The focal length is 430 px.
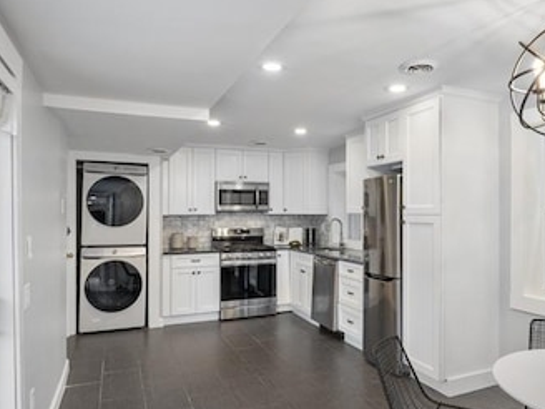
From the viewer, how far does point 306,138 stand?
546 centimetres

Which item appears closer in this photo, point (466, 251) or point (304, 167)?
point (466, 251)

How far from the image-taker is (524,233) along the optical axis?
3.19 metres

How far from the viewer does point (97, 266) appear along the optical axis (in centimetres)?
529

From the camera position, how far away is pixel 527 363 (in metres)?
1.78

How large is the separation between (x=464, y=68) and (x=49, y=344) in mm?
3322

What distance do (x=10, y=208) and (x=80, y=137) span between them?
2.25 metres

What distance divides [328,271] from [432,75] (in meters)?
2.70

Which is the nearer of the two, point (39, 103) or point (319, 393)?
point (39, 103)

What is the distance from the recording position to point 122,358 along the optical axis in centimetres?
439

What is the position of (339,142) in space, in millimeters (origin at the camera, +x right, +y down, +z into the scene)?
(940, -831, 5723)

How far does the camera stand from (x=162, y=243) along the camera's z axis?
5.74 meters

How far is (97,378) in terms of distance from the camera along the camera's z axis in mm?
3892

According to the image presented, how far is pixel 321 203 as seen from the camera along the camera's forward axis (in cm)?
639

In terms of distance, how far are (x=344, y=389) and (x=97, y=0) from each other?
120 inches

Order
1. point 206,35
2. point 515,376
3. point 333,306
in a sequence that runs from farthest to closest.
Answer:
point 333,306 → point 206,35 → point 515,376

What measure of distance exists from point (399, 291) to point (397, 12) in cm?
243

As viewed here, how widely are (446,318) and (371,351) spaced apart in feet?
4.52

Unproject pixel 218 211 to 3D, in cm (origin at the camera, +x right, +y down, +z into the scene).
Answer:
(-68, 11, 604)

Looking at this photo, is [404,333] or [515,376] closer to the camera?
[515,376]

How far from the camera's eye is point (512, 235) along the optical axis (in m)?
3.21

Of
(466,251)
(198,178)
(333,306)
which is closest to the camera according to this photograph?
(466,251)

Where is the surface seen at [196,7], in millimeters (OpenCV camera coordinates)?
(-263, -727, 1660)
